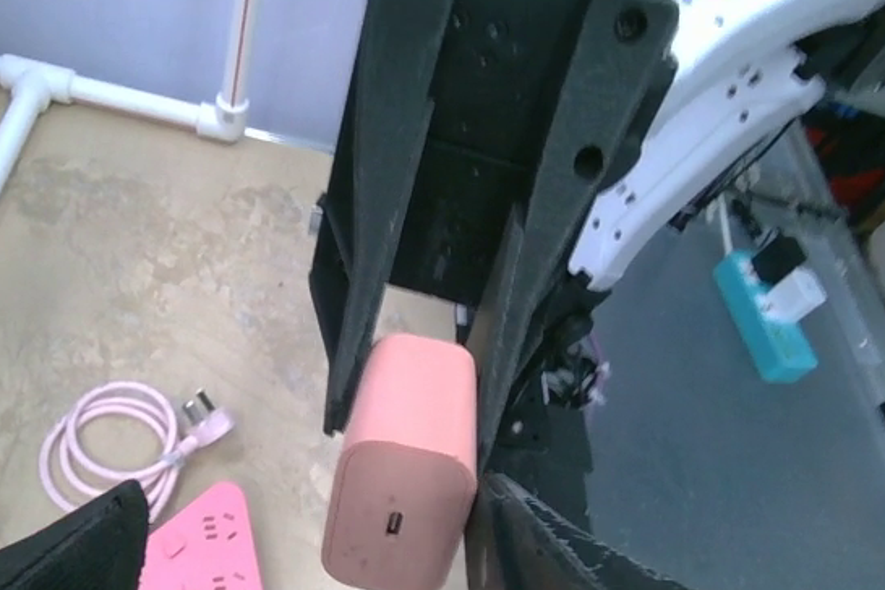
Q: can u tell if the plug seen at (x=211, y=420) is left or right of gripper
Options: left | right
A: left
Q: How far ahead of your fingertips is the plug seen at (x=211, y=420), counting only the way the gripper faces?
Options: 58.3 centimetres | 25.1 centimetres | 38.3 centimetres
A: 25.1 centimetres
